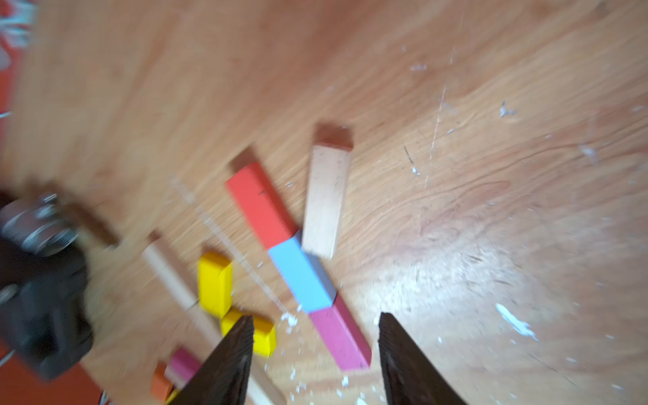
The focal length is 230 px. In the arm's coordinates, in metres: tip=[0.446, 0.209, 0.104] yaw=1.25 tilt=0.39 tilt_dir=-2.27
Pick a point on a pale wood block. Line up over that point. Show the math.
Pale wood block: at (329, 159)
Where the gripper would land: (360, 232)
Error right in the picture: about -0.021 m
Error up in the picture: about 0.053 m
Picture right, in the arm's axes = (cos(yaw), sin(yaw)) = (cos(1.25), sin(1.25)) = (0.315, 0.949)
Picture up, in the arm's axes = (-sin(yaw), cos(yaw)) = (-0.949, 0.315)
Move = error right * picture right + error up * picture up = -0.021 * (0.315, 0.949) + 0.053 * (-0.949, 0.315) = (-0.057, -0.003) m
Target = tip + move = (0.446, 0.209) + (-0.057, -0.003) = (0.389, 0.206) m
Distance to move = sqrt((-0.057)^2 + (-0.003)^2) = 0.057 m
Already lined up (within 0.02 m)? 0.057 >= 0.02, so no
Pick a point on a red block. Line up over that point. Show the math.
Red block: at (250, 189)
Where the gripper would land: (360, 232)
Error right in the picture: about -0.085 m
Error up in the picture: about 0.027 m
Picture right, in the arm's axes = (cos(yaw), sin(yaw)) = (cos(1.25), sin(1.25)) = (0.315, 0.949)
Picture up, in the arm's axes = (-sin(yaw), cos(yaw)) = (-0.949, 0.315)
Move = error right * picture right + error up * picture up = -0.085 * (0.315, 0.949) + 0.027 * (-0.949, 0.315) = (-0.052, -0.072) m
Target = tip + move = (0.446, 0.209) + (-0.052, -0.072) = (0.394, 0.137) m
Distance to move = sqrt((-0.052)^2 + (-0.072)^2) = 0.089 m
Already lined up (within 0.02 m)? 0.089 >= 0.02, so no
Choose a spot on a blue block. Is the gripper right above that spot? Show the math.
Blue block: at (300, 267)
Where the gripper would land: (360, 232)
Error right in the picture: about -0.044 m
Error up in the picture: about -0.032 m
Picture right, in the arm's axes = (cos(yaw), sin(yaw)) = (cos(1.25), sin(1.25)) = (0.315, 0.949)
Picture up, in the arm's axes = (-sin(yaw), cos(yaw)) = (-0.949, 0.315)
Move = error right * picture right + error up * picture up = -0.044 * (0.315, 0.949) + (-0.032) * (-0.949, 0.315) = (0.017, -0.052) m
Target = tip + move = (0.446, 0.209) + (0.017, -0.052) = (0.463, 0.157) m
Distance to move = sqrt(0.017^2 + (-0.052)^2) = 0.055 m
Lined up (within 0.02 m)? 0.055 >= 0.02, so no
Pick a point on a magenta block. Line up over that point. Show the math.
Magenta block: at (338, 329)
Where the gripper would land: (360, 232)
Error right in the picture: about -0.010 m
Error up in the picture: about -0.080 m
Picture right, in the arm's axes = (cos(yaw), sin(yaw)) = (cos(1.25), sin(1.25)) = (0.315, 0.949)
Picture up, in the arm's axes = (-sin(yaw), cos(yaw)) = (-0.949, 0.315)
Move = error right * picture right + error up * picture up = -0.010 * (0.315, 0.949) + (-0.080) * (-0.949, 0.315) = (0.073, -0.035) m
Target = tip + move = (0.446, 0.209) + (0.073, -0.035) = (0.519, 0.174) m
Distance to move = sqrt(0.073^2 + (-0.035)^2) = 0.081 m
Already lined up (within 0.02 m)? 0.081 >= 0.02, so no
